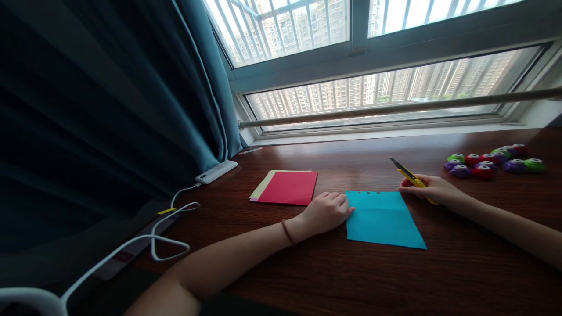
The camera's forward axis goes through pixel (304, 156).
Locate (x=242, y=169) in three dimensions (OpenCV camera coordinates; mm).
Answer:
(-266, 75, 586)

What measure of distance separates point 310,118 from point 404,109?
358mm

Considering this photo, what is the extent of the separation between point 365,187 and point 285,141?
51.8 centimetres

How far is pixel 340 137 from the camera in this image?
2.280 ft

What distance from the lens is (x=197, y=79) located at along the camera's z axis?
38.4 centimetres

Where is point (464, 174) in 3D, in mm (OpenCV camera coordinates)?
(383, 58, 327)

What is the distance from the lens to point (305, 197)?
1.167ft

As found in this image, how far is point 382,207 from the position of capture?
292mm

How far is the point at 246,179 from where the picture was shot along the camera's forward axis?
0.497 m

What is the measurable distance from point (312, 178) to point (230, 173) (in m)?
0.358

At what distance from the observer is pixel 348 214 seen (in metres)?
0.284

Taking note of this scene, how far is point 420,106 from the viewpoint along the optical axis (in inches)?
19.13

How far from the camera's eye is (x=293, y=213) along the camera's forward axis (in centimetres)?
32.8

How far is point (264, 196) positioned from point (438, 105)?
2.307 ft

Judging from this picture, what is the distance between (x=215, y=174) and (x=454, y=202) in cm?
66.6

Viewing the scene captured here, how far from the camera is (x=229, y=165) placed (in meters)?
0.559

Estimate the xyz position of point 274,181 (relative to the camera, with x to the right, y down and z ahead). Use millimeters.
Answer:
(-95, 106, 431)
